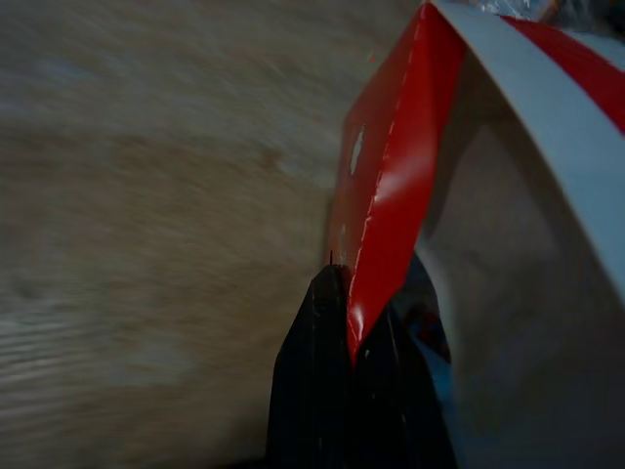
Operator: What depth does the camera see the box @ (390, 196) at? Measure in inches. No need to be exact.
Robot: about 3 in
Operator: Compute the depth of the surface at (418, 149) in camera coordinates. Measure in inches. No need to be exact.
Robot: about 3 in
Operator: what depth is the surface at (400, 103) at
Measure in inches. No need to be exact.
Robot: about 3 in
Operator: Please tell me the depth of the surface at (394, 356) as seen from the camera. Measure in inches. No need to be exact.
Robot: about 3 in
Operator: Estimate how far from the lens the surface at (430, 107) is. Measure in inches. No need to be exact.
Robot: about 3 in
Operator: How far does the surface at (447, 29) lie from the point of view of this shot? Measure in inches. No need to be exact.
Robot: about 3 in
Operator: Please report the distance between the lens and the surface at (330, 277). Measure in inches. No need to be exact.
Robot: about 3 in
Operator: What is the distance between the camera and the surface at (446, 62)? Measure in inches. No need to be exact.
Robot: about 3 in
